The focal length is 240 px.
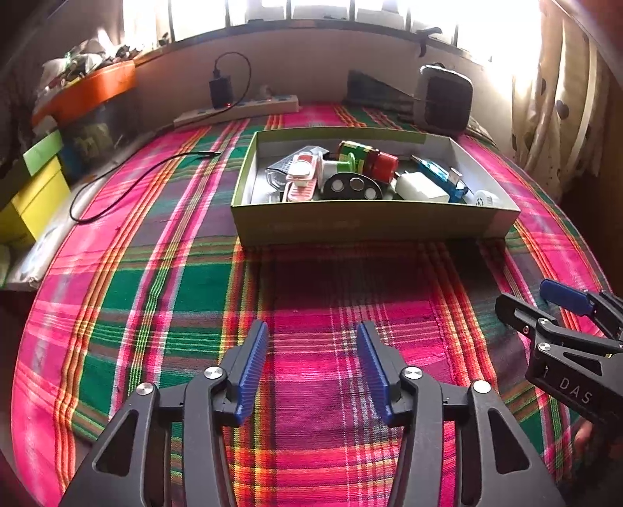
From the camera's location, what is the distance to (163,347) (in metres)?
0.118

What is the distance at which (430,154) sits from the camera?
0.837ft

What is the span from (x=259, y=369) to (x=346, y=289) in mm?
73

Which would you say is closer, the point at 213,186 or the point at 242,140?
the point at 213,186

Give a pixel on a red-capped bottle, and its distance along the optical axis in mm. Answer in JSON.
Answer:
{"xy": [384, 163], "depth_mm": 196}

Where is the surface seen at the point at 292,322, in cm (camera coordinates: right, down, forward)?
(-1.0, 3.2, 13.0)

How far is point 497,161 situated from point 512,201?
25.1 centimetres

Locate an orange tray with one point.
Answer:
[89, 91]

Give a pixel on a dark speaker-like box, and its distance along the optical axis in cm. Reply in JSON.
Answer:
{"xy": [443, 97], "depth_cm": 29.5}

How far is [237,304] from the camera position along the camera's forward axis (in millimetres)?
137

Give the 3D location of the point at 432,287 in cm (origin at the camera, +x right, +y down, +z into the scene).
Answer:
(8.0, 1.5, 14.4)

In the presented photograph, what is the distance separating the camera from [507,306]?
0.385ft

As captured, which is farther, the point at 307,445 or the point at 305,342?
the point at 305,342

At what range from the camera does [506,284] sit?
0.143 metres

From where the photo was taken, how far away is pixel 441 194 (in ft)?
0.572

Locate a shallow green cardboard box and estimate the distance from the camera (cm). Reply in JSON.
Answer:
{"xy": [369, 224], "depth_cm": 15.4}

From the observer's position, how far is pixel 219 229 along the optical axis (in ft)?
0.587

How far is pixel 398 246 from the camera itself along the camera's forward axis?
6.53 inches

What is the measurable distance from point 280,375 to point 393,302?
0.253ft

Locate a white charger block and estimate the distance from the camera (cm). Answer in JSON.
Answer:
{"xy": [421, 187], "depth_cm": 17.9}

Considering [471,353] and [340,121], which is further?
[340,121]

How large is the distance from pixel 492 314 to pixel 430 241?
74mm

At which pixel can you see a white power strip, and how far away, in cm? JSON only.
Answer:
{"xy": [238, 111], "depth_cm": 37.9}
